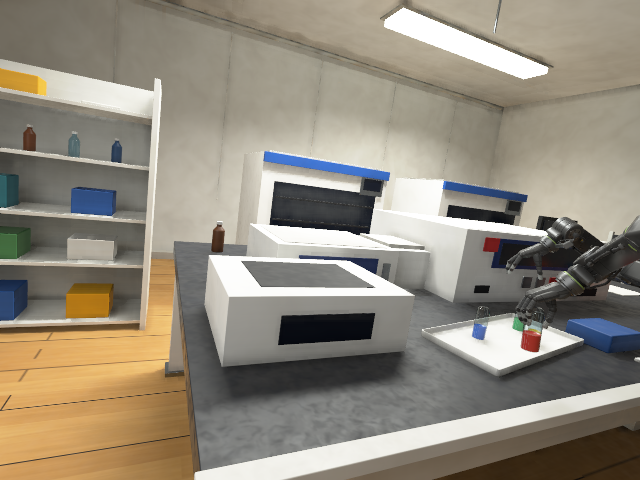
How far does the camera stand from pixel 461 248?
5.416ft

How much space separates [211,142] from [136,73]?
4.038 feet

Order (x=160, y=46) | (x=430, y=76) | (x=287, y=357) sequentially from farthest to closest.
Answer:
(x=430, y=76) → (x=160, y=46) → (x=287, y=357)

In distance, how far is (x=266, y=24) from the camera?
486.5 cm

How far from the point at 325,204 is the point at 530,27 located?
3163mm

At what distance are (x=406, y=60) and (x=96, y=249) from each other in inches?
197.72

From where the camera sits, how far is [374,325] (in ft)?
3.318

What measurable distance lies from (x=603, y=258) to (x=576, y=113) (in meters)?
6.691

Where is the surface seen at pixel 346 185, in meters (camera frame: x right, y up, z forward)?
(0.268, 0.551, 3.550)

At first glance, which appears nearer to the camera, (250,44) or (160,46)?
(160,46)

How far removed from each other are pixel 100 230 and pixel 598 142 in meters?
6.962

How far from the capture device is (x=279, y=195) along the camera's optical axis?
328.1 centimetres

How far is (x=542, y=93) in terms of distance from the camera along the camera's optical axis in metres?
6.087

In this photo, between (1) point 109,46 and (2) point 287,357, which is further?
(1) point 109,46

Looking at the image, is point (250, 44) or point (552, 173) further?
point (552, 173)

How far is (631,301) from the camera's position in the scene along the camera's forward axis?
2.282 m

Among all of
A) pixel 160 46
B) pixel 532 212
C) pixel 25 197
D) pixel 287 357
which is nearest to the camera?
pixel 287 357

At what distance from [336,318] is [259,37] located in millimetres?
5286

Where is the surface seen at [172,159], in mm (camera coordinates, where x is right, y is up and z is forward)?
(-2080, 1135, 4952)

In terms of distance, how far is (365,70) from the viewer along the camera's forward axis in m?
5.839

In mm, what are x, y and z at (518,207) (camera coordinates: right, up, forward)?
(2480, 406, 4388)

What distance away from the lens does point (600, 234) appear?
5.473 m

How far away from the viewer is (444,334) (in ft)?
4.095
